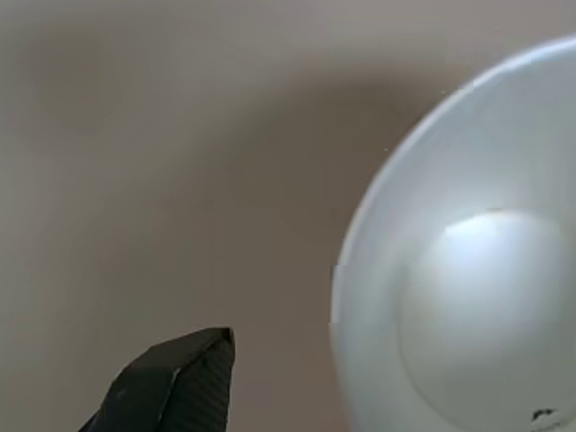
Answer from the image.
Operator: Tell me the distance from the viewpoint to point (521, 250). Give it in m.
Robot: From where the picture was taken, point (521, 250) is about 0.151 metres away.
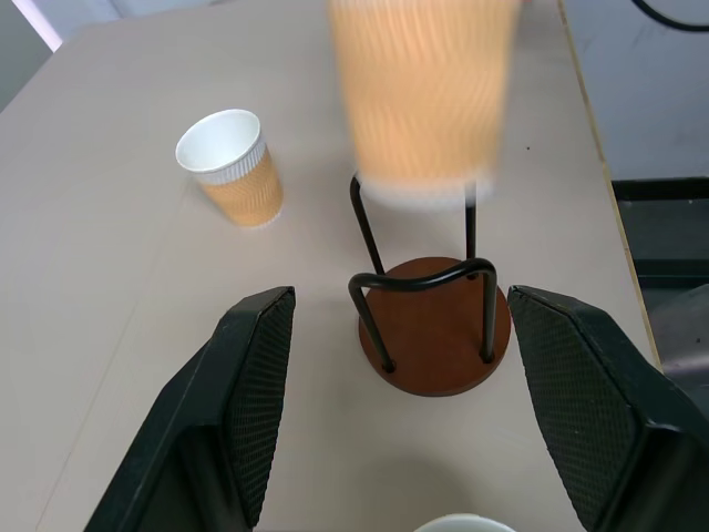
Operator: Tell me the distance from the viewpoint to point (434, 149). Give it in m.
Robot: From where the picture was taken, point (434, 149) is about 0.164 metres away.
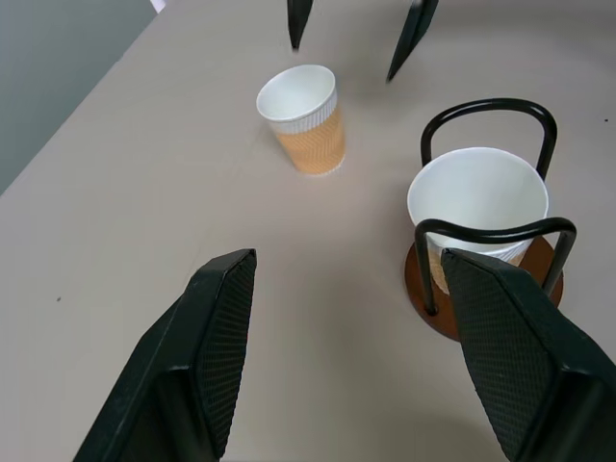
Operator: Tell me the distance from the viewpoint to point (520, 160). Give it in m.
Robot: From where the picture was taken, point (520, 160) is about 0.211 metres away.
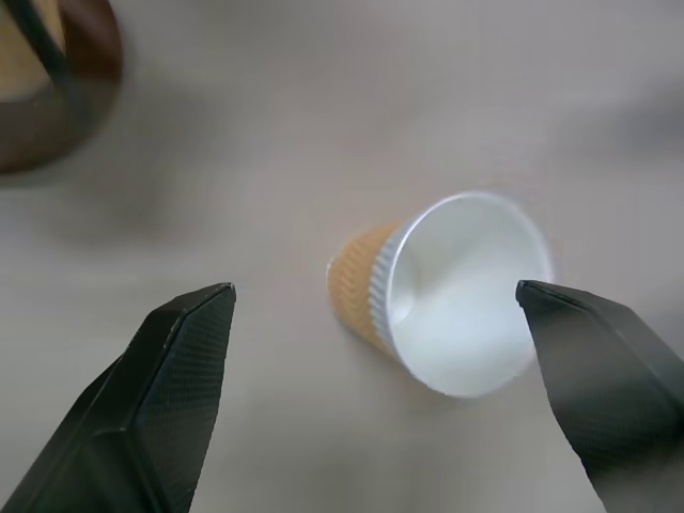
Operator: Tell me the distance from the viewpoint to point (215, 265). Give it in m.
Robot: From where the picture was taken, point (215, 265) is about 0.218 metres away.
